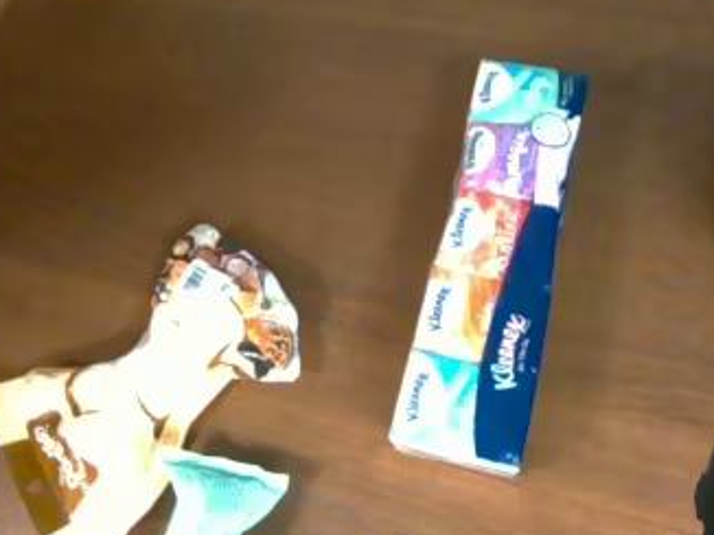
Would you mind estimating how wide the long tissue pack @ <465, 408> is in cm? 6.9 cm.
